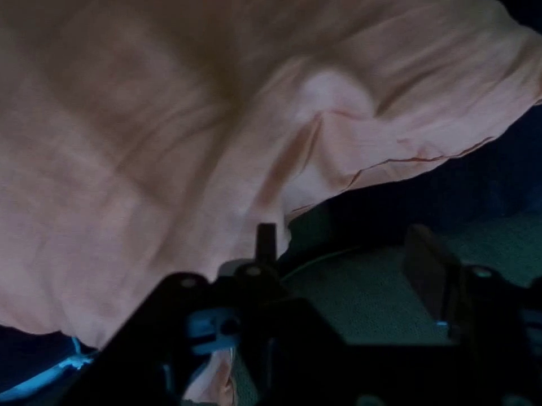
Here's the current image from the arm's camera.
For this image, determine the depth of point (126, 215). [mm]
That's 207 mm.
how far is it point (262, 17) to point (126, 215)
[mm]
Roughly 115 mm in a straight line.
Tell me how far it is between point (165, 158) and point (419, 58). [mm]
The distance is about 139 mm.
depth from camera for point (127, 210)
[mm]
The camera is 206 mm from point (127, 210).
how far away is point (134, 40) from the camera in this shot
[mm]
181 mm.
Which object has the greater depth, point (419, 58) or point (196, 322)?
That's point (419, 58).
